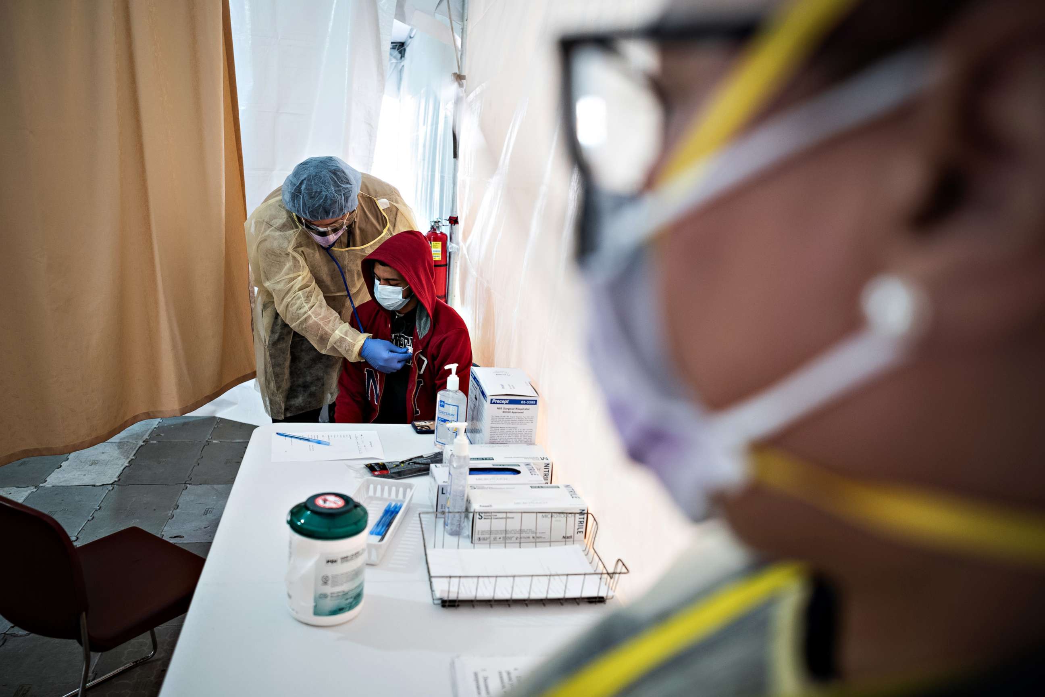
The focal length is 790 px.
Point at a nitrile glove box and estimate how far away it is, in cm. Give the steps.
Position in the image: (527, 513)
Edge pixels: (468, 509), (586, 515)
Size in pixels = √((586 - 468)² + (515 - 509)²) = 118 px
Real size ≈ 20.8 cm
Distance from the camera = focal length × real size / size in pixels = 790 × 20.8 / 118 = 139.3 cm
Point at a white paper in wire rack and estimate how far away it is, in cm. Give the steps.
Position in the image: (515, 574)
Edge pixels: (429, 572), (607, 576)
Size in pixels = √((607 - 429)² + (576 - 572)²) = 178 px
Real size ≈ 28.7 cm
Distance from the camera = focal length × real size / size in pixels = 790 × 28.7 / 178 = 127.4 cm
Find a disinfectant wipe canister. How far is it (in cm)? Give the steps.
Position in the image: (326, 559)
Edge pixels: (323, 625), (330, 493)
Size in pixels = √((330 - 323)² + (625 - 493)²) = 132 px
Real size ≈ 18.7 cm
Distance from the camera = focal length × real size / size in pixels = 790 × 18.7 / 132 = 111.9 cm
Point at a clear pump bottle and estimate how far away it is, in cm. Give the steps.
Position in the image: (458, 481)
Edge pixels: (454, 534), (461, 422)
Size in pixels = √((461 - 454)² + (534 - 422)²) = 112 px
Real size ≈ 19.9 cm
Distance from the camera = focal length × real size / size in pixels = 790 × 19.9 / 112 = 140.4 cm
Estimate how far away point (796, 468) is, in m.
0.52
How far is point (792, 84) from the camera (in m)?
0.50
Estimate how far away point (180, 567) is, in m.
1.68
